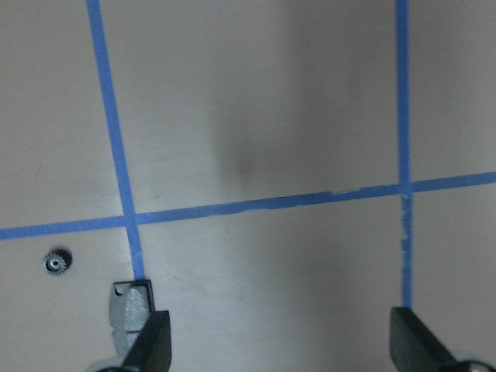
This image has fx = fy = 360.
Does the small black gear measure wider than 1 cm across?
Yes
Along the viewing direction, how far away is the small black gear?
About 31.2 cm
